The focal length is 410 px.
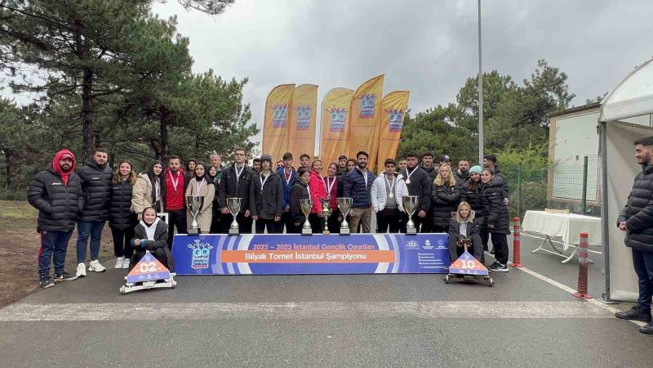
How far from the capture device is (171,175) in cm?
754

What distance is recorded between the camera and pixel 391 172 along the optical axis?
7793 mm

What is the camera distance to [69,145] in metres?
20.0

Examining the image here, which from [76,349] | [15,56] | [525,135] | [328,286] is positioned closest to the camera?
[76,349]

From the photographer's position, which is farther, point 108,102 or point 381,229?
point 108,102

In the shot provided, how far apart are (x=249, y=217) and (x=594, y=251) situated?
7.98 metres

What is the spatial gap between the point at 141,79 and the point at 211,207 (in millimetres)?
7918

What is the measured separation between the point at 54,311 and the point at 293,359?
3.36 m

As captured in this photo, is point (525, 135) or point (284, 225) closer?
point (284, 225)

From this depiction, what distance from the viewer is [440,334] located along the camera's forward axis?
423 centimetres

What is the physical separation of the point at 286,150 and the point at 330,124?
5.71ft

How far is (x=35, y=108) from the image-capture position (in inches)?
587

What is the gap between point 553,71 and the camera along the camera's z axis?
34.8m

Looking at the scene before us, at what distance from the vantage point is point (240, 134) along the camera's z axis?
22469 millimetres

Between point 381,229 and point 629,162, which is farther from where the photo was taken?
point 381,229

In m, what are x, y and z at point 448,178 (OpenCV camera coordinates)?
(2.21, -0.10, 7.36)

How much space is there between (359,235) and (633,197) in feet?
12.6

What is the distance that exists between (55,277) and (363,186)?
5459 millimetres

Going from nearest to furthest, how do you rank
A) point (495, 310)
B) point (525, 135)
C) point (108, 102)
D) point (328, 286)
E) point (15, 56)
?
point (495, 310)
point (328, 286)
point (15, 56)
point (108, 102)
point (525, 135)

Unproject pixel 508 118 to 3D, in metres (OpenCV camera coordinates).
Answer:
(15.85, -5.64, 35.25)

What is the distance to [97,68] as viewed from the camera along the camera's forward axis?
1211 cm

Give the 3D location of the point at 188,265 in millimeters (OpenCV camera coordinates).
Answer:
(-2328, 1367, 6828)

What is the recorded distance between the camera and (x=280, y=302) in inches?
209
